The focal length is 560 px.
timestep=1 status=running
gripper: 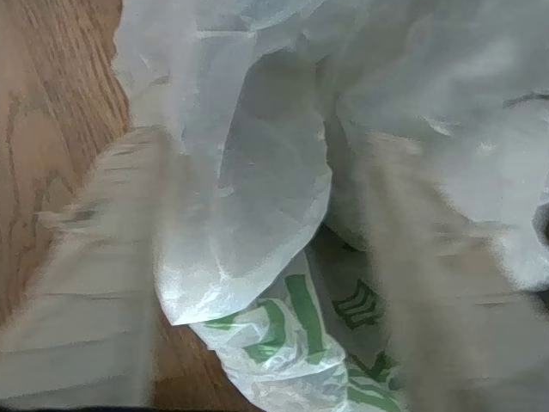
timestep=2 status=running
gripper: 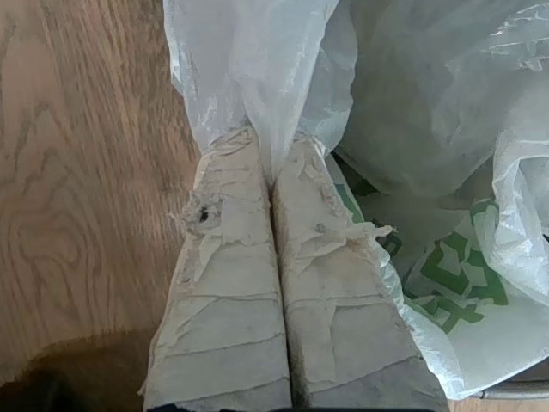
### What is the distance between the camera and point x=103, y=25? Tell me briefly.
Looks like 39.0 cm.

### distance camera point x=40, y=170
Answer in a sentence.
It's 43.0 cm away.

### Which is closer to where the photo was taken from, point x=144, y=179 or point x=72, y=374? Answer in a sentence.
Point x=144, y=179 is nearer.

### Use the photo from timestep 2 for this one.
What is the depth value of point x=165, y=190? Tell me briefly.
Roughly 45.7 cm from the viewpoint.

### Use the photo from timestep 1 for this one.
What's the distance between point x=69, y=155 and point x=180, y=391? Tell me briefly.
About 25.2 cm apart.

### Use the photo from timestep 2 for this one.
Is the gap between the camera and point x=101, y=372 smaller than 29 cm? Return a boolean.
false

